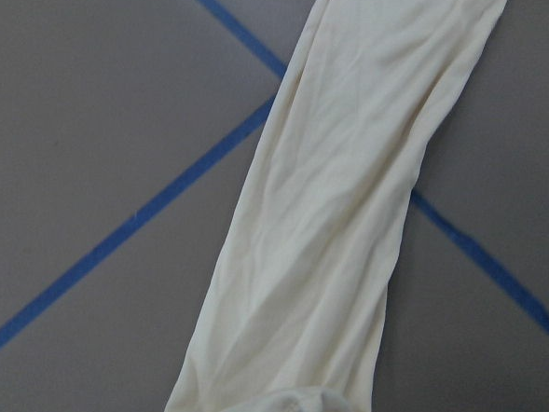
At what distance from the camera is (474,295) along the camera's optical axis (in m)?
0.241

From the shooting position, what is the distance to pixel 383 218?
0.824ft

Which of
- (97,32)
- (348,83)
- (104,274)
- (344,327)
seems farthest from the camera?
(97,32)

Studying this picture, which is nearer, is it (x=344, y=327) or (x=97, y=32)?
(x=344, y=327)

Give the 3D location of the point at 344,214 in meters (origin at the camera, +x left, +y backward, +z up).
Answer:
(-0.041, -0.255, -0.005)

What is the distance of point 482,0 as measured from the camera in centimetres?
29.3

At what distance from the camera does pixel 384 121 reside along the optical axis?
0.270 meters

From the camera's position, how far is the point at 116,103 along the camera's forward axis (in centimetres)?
29.8

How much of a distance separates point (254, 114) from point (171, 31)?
0.091 meters

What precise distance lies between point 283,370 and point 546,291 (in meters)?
0.153

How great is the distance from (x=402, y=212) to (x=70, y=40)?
0.262m

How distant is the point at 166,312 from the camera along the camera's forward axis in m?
0.253

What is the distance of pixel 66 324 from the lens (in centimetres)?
25.5

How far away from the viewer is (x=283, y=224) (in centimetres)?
26.1

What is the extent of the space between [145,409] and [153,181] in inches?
5.28

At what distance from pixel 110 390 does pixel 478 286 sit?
215 mm

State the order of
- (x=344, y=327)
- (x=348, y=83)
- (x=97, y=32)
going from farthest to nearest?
(x=97, y=32)
(x=348, y=83)
(x=344, y=327)

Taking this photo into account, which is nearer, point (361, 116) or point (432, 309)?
point (432, 309)

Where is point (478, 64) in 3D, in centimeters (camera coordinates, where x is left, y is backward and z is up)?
(-13.4, -28.3, 9.2)

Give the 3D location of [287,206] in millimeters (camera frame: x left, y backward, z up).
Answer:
(-8, -264, 0)

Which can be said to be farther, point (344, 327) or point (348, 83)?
point (348, 83)

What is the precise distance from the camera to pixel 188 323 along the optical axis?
9.85 inches

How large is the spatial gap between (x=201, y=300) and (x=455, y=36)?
236 millimetres
